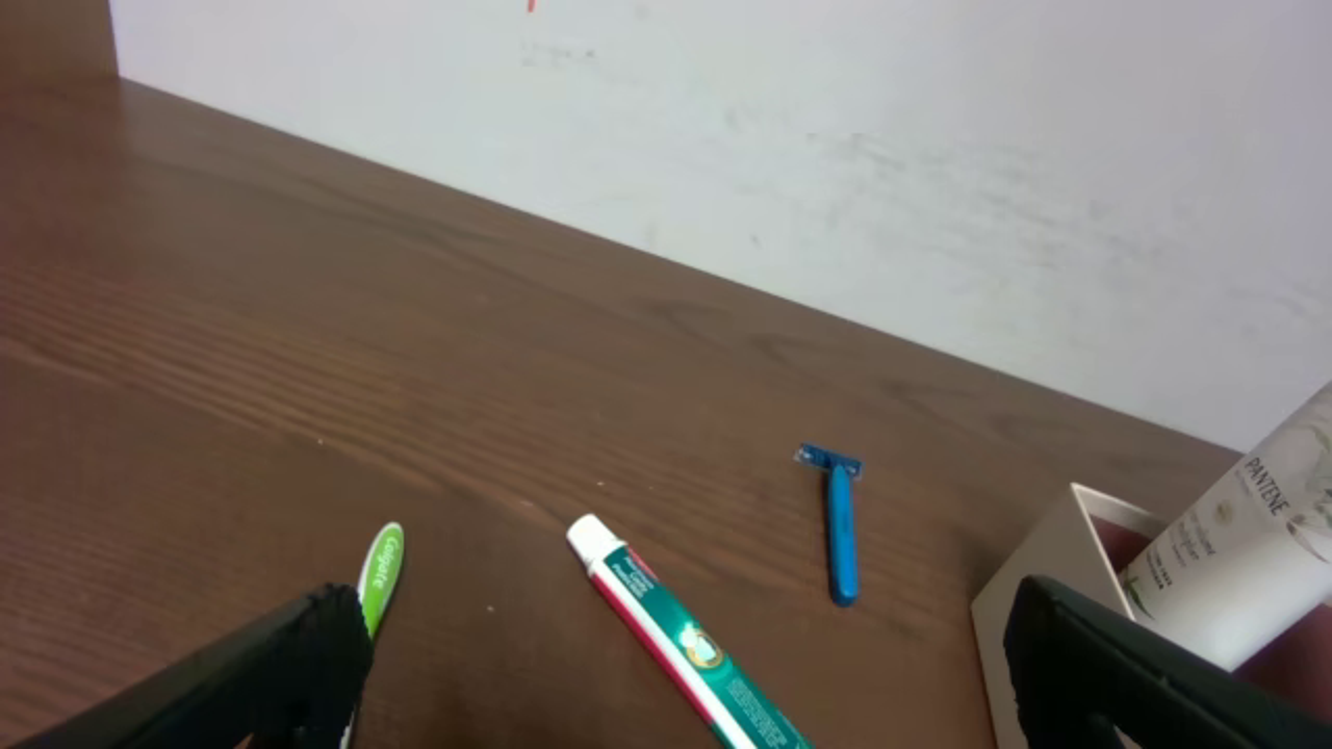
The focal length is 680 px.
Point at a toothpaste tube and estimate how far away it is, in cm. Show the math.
Location: (662, 621)
Opposite edges: (661, 663), (700, 627)
Apparent size = √((700 − 661)² + (663 − 627)²) = 53 px
True size ≈ 2.1 cm
Depth = focal length × true size ÷ apparent size = 680 × 2.1 ÷ 53 = 26.9 cm
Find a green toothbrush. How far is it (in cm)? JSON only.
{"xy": [381, 569], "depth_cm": 26.1}
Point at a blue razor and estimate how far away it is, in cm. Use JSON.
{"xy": [843, 467], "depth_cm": 40.3}
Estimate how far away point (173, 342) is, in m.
0.34
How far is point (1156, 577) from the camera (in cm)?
26.8
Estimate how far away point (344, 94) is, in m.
0.58
